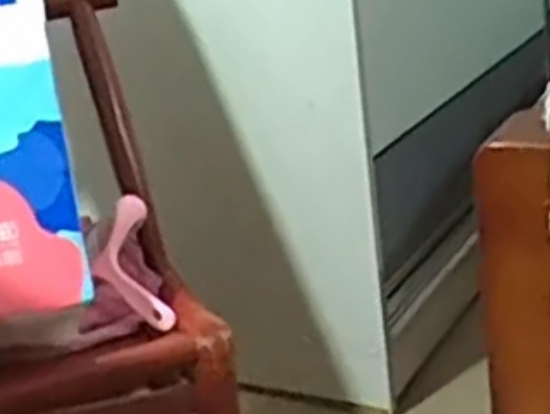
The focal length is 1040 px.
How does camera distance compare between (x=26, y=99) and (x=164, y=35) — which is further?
(x=164, y=35)

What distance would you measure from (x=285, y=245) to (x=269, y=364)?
215mm

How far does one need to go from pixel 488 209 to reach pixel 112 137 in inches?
18.07

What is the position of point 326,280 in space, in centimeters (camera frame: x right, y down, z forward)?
(7.0, 9.8, 140.7)

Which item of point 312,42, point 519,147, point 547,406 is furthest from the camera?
point 312,42

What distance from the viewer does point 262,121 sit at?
1.348m

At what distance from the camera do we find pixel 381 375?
1430mm

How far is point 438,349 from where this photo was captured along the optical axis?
52.86 inches

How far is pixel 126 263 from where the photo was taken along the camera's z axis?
1.216m

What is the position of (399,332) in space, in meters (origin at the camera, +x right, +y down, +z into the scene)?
(0.163, 0.164, 1.377)

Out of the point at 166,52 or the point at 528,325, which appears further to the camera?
the point at 166,52

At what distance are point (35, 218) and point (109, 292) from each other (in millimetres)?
151

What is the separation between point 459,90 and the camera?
1.877 metres

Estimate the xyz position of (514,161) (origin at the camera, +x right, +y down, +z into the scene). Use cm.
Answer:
(23.7, -4.5, 102.3)

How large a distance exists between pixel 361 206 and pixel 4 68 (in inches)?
19.07

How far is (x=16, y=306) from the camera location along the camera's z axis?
1.028 meters

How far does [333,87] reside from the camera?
1.258m

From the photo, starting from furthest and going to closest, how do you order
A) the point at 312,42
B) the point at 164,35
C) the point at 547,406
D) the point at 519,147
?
the point at 164,35 → the point at 312,42 → the point at 547,406 → the point at 519,147

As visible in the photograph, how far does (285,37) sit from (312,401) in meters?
0.541

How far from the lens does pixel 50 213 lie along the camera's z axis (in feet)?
3.482

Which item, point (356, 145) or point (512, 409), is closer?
point (512, 409)

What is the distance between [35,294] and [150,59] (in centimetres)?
48.9

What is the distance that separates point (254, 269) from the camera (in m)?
1.476
